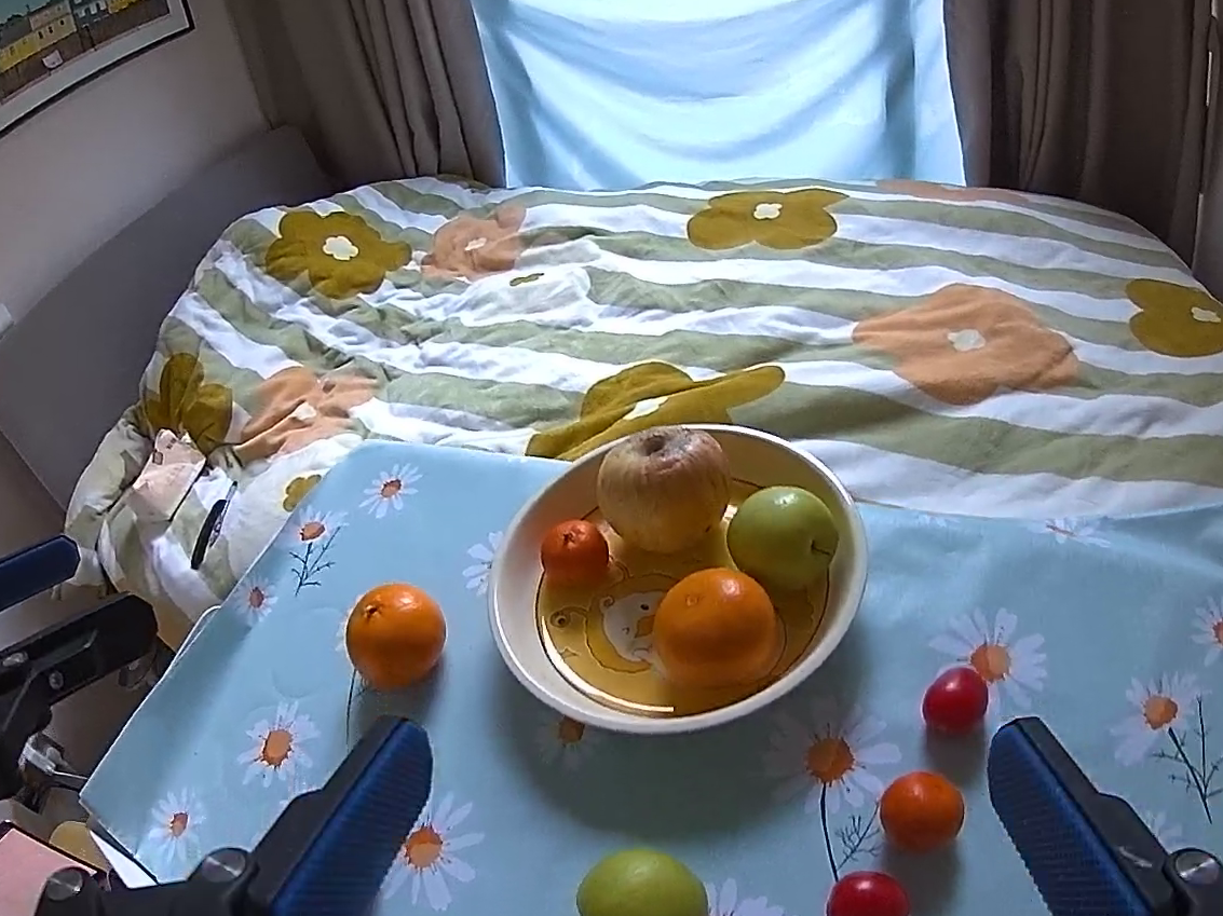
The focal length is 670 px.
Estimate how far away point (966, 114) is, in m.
1.109
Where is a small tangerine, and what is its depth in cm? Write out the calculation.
Position in the image: (573, 552)
Endpoints: (540, 554), (610, 554)
Apparent size = 610 - 540 = 70 px
Real size: about 3.9 cm
Distance = focal length * real size / apparent size = 670 * 3.9 / 70 = 37.3 cm
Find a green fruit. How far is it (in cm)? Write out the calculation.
Position in the image: (783, 537)
Endpoints: (744, 500), (827, 578)
Apparent size = sqrt((827 - 744)^2 + (578 - 500)^2) = 114 px
Real size: about 5.7 cm
Distance = focal length * real size / apparent size = 670 * 5.7 / 114 = 33.5 cm
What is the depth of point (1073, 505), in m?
0.584
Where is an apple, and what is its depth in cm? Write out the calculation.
Position in the image: (661, 489)
Endpoints: (596, 490), (730, 490)
Apparent size = 730 - 596 = 134 px
Real size: about 7.0 cm
Distance = focal length * real size / apparent size = 670 * 7.0 / 134 = 35.0 cm
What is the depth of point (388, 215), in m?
1.239
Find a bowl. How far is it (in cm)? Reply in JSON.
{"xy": [529, 655], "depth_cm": 32.7}
